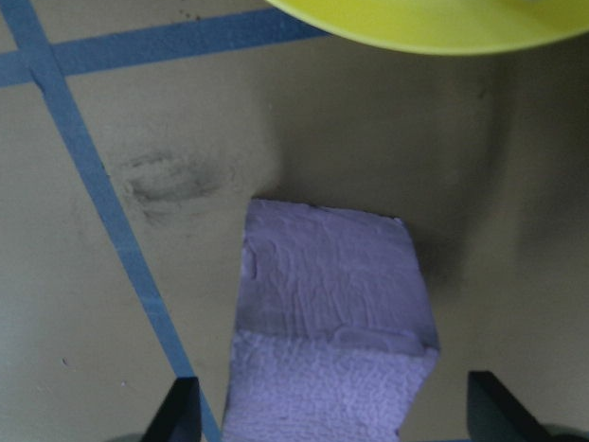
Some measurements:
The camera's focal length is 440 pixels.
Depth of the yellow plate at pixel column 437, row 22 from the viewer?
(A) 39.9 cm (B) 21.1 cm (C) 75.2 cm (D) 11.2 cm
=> D
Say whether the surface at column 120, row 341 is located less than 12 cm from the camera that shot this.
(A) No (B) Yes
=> A
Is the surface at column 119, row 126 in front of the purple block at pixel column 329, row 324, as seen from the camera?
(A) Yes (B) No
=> B
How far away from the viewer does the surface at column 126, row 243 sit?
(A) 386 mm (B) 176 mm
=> B
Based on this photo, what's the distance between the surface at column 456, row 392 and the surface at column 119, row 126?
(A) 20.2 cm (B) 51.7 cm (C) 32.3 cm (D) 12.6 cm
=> A
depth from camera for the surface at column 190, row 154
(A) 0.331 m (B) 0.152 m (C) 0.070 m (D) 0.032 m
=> B
